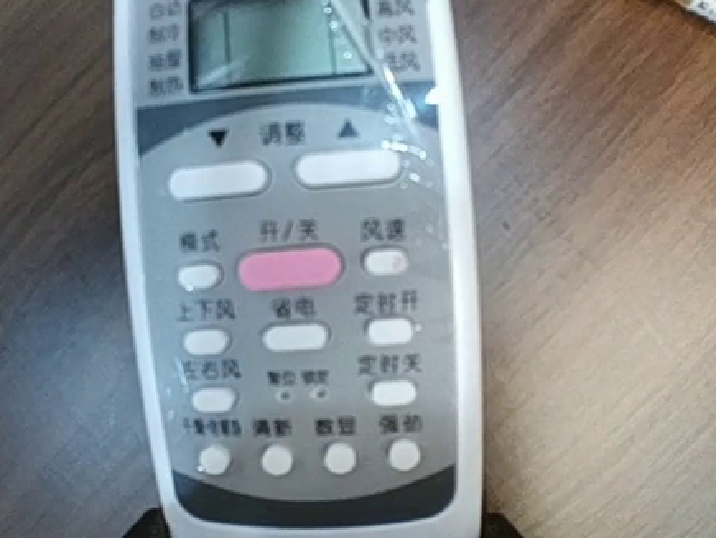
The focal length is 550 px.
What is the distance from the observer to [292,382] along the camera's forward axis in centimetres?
7.9

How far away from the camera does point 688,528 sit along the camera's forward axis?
0.10 metres

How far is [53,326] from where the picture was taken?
9.7 centimetres

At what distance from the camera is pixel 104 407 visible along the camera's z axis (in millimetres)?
98

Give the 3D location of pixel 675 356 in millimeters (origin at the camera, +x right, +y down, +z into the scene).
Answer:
(61, 17, 94)

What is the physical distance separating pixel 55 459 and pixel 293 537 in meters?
0.06

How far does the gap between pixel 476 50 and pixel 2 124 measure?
9.4cm

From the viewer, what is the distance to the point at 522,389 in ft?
0.31

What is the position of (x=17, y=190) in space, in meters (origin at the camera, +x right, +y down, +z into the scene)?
(-0.068, -0.016, 0.095)

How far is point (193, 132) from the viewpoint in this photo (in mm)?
77

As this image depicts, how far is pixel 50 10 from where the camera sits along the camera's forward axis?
92 mm

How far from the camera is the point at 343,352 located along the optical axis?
0.08 metres

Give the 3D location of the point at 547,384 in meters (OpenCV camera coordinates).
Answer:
(0.034, 0.021, 0.095)

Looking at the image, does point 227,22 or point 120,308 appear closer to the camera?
point 227,22

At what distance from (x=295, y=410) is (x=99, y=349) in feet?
0.14

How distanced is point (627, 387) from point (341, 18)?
0.08 metres

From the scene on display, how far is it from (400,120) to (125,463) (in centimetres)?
8.2

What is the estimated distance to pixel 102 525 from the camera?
10.1 cm

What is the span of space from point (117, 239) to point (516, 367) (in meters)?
0.08
